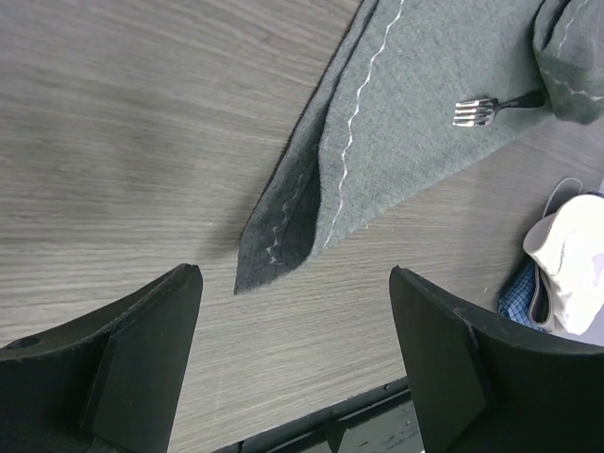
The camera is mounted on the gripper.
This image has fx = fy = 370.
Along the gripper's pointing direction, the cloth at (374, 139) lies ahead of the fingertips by 0.139 m.
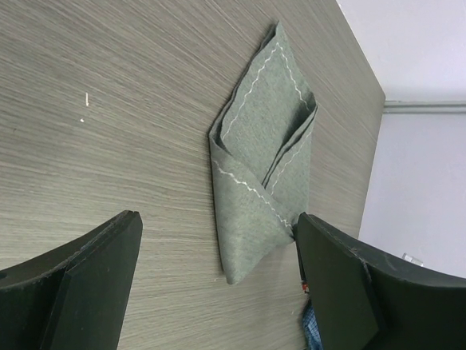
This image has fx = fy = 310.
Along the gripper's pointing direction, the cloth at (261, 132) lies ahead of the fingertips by 0.258 m.
